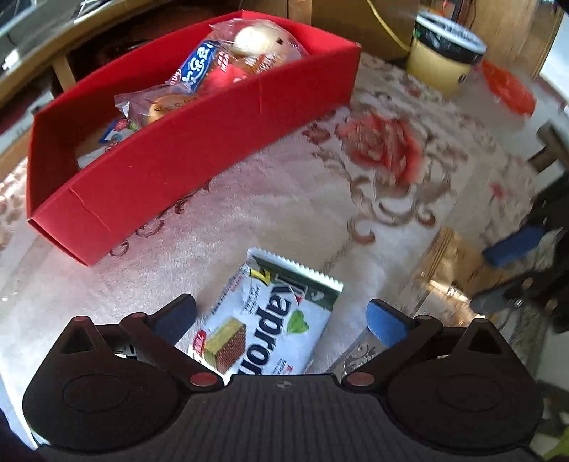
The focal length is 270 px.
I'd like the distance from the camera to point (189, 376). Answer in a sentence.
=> The range from the camera to point (189, 376) is 2.4 in.
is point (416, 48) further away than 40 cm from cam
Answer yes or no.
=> Yes.
